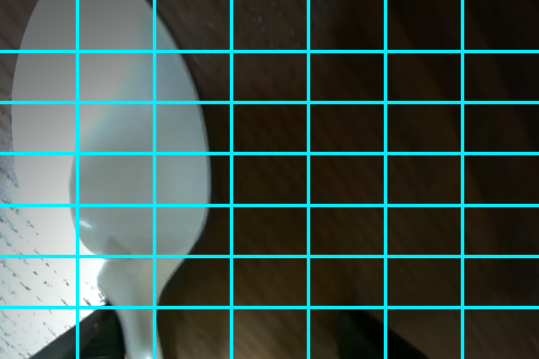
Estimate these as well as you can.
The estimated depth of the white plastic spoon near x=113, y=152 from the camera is seventy-nine millimetres.
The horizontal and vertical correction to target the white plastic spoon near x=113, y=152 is twenty-two millimetres left and forty-four millimetres up.
